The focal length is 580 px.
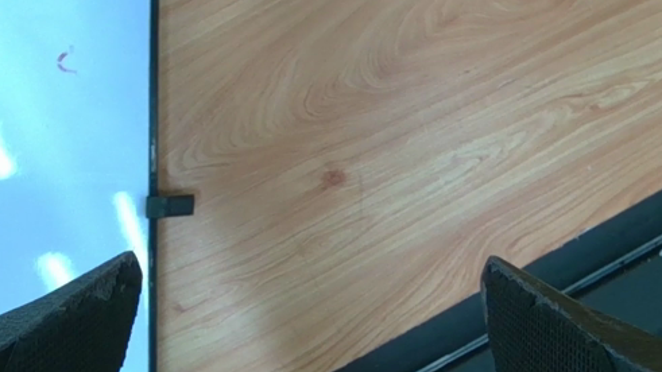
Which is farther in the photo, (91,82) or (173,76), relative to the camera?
(173,76)

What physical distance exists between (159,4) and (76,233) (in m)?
0.151

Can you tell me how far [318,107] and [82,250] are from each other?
0.167 meters

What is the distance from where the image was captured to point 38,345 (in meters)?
0.090

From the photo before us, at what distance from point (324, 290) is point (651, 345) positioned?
1.004 feet

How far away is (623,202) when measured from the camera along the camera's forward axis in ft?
1.352

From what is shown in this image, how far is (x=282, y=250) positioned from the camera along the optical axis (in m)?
0.382

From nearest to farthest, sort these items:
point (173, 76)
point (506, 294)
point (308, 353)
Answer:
point (506, 294)
point (173, 76)
point (308, 353)

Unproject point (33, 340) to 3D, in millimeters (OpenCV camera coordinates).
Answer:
(-47, 24, 89)

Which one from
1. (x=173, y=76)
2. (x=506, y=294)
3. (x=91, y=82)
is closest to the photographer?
(x=506, y=294)

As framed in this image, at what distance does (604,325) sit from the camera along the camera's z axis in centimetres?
9.9

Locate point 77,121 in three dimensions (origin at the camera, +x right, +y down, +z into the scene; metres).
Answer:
(-0.138, -0.035, 0.311)

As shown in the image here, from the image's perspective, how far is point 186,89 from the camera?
1.203 feet

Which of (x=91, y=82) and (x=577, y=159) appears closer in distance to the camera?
(x=91, y=82)

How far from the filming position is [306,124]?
378 millimetres

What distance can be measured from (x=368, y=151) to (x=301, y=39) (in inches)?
3.32

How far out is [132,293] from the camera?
13.8cm

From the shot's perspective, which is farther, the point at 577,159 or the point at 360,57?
the point at 577,159

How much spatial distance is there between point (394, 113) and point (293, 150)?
2.79 inches

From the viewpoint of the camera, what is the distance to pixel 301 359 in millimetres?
389

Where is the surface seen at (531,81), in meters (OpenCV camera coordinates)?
(0.135, -0.070, 0.396)

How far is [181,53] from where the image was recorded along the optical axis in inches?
14.36

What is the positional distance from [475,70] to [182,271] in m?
0.234
